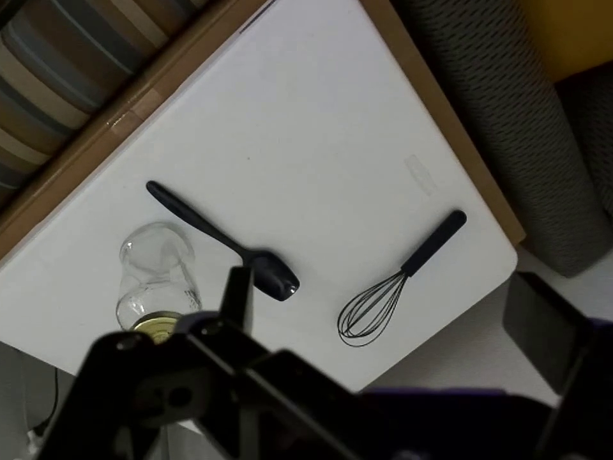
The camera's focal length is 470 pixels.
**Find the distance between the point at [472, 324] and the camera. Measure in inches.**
39.4

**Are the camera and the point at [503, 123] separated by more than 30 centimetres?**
yes

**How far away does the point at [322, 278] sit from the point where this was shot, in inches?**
27.6

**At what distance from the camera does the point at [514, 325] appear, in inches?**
6.2

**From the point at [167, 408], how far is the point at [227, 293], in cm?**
3.6

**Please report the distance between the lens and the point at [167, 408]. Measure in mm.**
111

